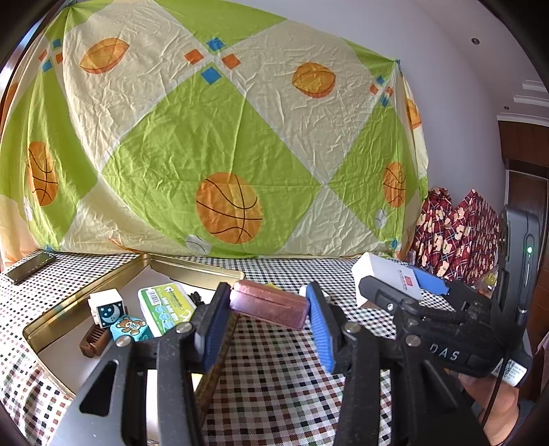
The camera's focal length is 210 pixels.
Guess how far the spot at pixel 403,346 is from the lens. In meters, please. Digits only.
0.060
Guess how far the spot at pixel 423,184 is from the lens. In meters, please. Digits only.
0.685
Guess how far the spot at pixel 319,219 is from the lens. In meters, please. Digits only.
0.543
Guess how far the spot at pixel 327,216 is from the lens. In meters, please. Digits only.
0.550
